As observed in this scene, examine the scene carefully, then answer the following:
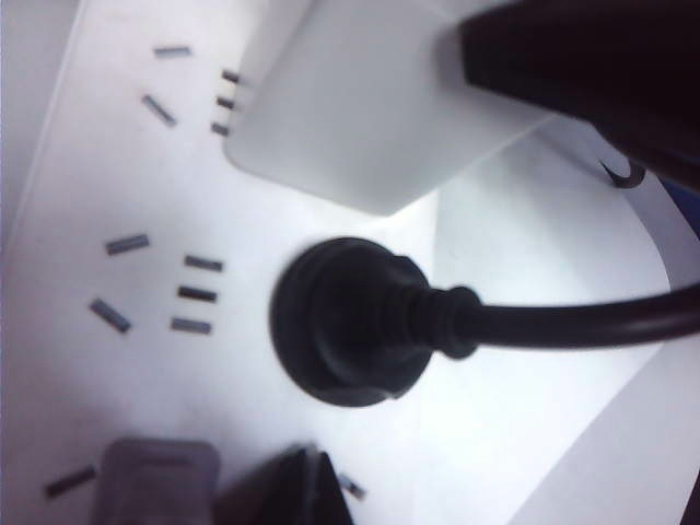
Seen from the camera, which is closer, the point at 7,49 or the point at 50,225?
the point at 50,225

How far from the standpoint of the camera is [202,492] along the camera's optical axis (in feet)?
0.297

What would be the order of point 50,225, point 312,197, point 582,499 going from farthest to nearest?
1. point 582,499
2. point 312,197
3. point 50,225

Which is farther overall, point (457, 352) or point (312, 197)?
point (312, 197)

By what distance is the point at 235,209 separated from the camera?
111mm

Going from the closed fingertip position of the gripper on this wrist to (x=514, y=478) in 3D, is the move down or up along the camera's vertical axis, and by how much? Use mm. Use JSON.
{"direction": "down", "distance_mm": 33}

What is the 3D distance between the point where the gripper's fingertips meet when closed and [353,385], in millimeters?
16

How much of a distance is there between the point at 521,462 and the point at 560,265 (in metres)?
0.085

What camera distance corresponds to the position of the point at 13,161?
0.411ft

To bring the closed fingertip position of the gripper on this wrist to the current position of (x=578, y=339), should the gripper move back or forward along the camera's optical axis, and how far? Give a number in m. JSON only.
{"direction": "back", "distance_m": 0.020}

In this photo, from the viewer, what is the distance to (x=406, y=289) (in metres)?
0.097

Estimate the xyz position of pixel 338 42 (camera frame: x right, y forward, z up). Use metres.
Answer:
(-0.003, 0.074, 0.033)

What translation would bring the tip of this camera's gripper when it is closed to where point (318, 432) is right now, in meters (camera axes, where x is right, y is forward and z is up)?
(0.001, 0.012, 0.002)

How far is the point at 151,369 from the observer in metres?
0.095

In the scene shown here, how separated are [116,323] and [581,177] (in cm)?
21.7

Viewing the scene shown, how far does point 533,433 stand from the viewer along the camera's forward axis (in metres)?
0.176

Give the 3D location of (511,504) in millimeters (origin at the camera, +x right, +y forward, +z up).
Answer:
(49, 162, -78)

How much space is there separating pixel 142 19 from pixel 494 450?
0.160 metres

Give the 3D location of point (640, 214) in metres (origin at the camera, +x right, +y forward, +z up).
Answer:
(0.144, 0.256, 0.025)

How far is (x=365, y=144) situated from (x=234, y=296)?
4.3 centimetres

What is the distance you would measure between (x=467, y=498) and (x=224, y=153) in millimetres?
124

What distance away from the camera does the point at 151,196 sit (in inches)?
4.15

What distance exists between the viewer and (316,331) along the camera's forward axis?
0.102 meters

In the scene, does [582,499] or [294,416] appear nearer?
[294,416]

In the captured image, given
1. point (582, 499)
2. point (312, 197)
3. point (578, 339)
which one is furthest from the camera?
point (582, 499)

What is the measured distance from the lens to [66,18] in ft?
0.469

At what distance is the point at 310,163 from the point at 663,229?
232 millimetres
